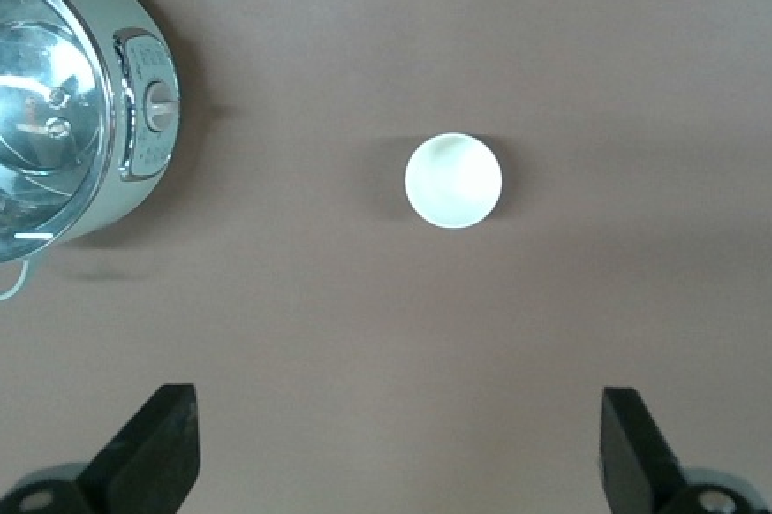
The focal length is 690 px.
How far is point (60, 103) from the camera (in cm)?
57.7
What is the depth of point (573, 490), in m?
0.677
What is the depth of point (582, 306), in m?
0.646
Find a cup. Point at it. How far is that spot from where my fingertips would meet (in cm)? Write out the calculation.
Where the fingertips would meet: at (399, 425), depth ≈ 16.4 cm
Cup: at (454, 179), depth ≈ 54.6 cm
Forward = object depth − fingertip depth = 54.6 − 16.4 = 38.2 cm
Right of the fingertips ≈ 2.1 cm
Down from the fingertips ≈ -5.2 cm
Straight-line distance = √(forward² + right² + down²) = √(38.2² + 2.1² + (-5.2)²) = 38.6 cm
